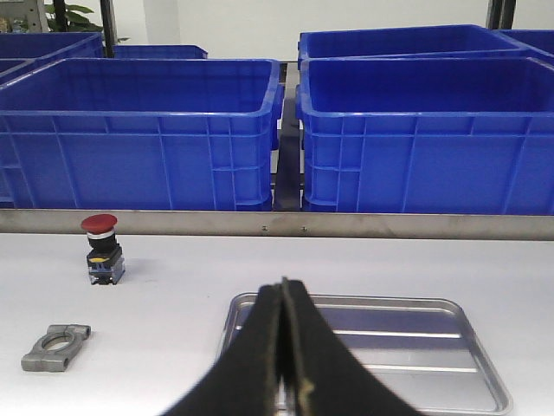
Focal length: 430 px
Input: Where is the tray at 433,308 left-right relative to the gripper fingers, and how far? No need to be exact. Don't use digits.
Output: Six inches to the right
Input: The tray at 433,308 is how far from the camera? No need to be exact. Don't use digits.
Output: Seventeen inches
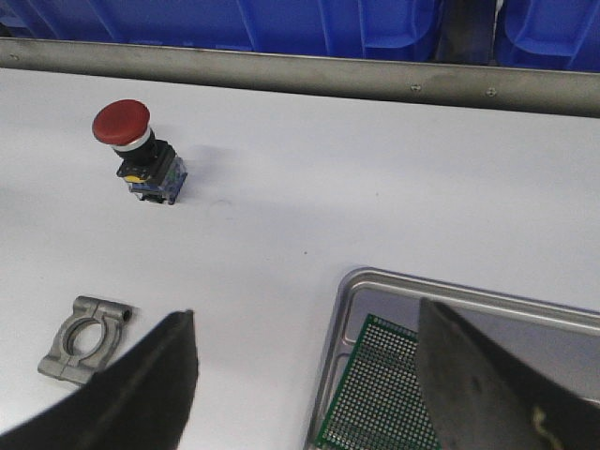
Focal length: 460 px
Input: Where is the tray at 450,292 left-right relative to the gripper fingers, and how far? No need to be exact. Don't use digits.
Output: Three inches to the right
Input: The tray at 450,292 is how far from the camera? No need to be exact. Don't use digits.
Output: Eleven inches
